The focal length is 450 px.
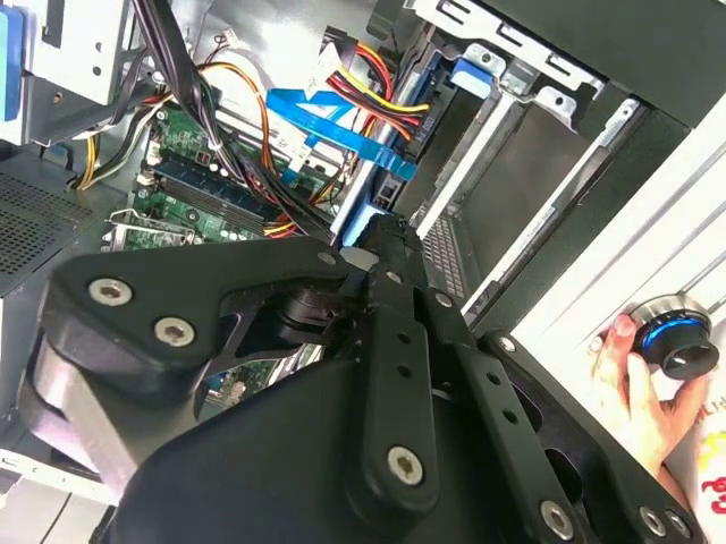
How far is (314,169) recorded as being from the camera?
0.33m

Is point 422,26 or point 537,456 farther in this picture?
point 422,26

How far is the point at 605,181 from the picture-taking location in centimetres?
18.5

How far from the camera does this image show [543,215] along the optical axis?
0.20 metres

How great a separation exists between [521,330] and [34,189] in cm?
44.3

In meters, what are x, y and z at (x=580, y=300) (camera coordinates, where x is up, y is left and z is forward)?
(-0.030, -0.210, 0.429)

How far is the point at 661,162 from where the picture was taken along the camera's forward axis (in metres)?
0.18

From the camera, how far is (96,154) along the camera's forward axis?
34.0cm

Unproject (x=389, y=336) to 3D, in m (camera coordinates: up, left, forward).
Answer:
(-0.013, -0.006, 0.089)

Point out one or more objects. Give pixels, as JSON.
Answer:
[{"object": "flat blue ribbon cable", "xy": [335, 117]}, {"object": "blue ring", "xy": [656, 331]}]

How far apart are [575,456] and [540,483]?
3.2 cm

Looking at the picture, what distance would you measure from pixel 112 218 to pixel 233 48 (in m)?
0.17

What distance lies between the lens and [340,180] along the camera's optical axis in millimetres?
306

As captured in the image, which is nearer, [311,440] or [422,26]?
[311,440]

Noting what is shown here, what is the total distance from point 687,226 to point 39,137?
1.534 feet

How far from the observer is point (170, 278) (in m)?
0.08

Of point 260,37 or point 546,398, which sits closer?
point 546,398

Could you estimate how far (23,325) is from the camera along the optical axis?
0.30m
